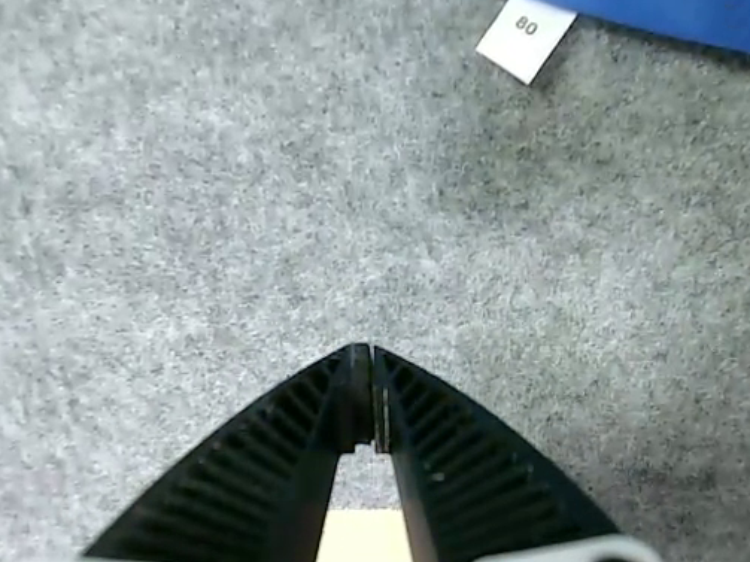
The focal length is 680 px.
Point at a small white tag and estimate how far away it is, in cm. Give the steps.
Position in the image: (528, 29)
Opposite edges: (500, 14), (553, 50)
Size in pixels = √((553 − 500)² + (50 − 14)²) = 64 px
True size ≈ 1.4 cm
Depth = focal length × true size ÷ size in pixels = 680 × 1.4 ÷ 64 = 14.9 cm
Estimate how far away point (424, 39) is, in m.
0.149
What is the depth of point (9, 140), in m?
0.161
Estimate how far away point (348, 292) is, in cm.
16.7
